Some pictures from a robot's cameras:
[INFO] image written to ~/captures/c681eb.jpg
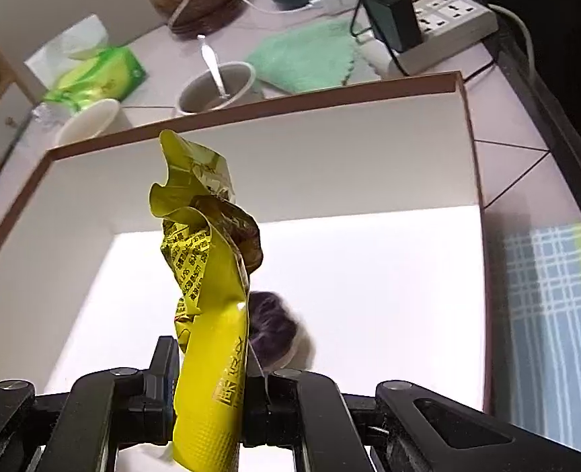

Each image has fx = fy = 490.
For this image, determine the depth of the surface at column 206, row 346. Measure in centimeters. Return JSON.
{"value_cm": 9.8}
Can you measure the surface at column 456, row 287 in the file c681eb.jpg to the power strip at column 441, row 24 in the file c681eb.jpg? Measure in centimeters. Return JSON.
{"value_cm": 30.1}
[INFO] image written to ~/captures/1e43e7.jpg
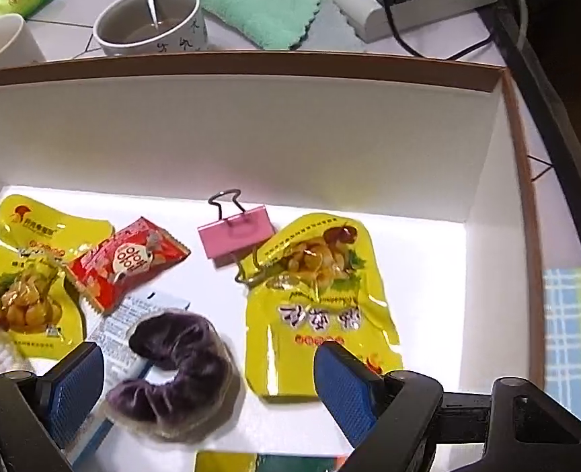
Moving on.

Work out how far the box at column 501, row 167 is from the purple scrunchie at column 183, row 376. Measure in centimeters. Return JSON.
{"value_cm": 16.8}
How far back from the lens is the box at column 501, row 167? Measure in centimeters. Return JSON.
{"value_cm": 19.9}
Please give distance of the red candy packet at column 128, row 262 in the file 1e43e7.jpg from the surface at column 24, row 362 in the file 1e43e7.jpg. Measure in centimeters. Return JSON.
{"value_cm": 8.7}
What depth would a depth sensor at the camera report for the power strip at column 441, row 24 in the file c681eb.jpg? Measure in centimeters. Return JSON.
{"value_cm": 47.8}
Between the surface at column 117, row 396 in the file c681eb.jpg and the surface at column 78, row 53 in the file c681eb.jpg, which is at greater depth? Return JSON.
{"value": "surface at column 78, row 53 in the file c681eb.jpg"}
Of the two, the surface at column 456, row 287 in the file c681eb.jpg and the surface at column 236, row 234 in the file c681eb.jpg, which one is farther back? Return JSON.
{"value": "surface at column 456, row 287 in the file c681eb.jpg"}
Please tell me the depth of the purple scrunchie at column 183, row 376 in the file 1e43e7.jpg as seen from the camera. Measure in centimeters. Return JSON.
{"value_cm": 22.1}
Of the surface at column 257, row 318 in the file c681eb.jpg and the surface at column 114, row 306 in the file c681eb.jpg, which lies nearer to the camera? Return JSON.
{"value": "surface at column 257, row 318 in the file c681eb.jpg"}
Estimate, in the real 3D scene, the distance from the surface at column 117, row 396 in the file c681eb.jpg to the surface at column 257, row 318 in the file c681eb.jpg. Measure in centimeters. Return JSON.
{"value_cm": 23.0}
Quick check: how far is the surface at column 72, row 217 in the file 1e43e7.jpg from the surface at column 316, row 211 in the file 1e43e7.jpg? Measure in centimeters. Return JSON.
{"value_cm": 16.1}
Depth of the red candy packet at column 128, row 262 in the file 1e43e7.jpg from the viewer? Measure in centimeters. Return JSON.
{"value_cm": 27.4}
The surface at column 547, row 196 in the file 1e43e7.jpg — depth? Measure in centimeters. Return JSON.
{"value_cm": 29.9}
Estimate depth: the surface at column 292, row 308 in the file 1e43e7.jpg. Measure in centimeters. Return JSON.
{"value_cm": 25.1}
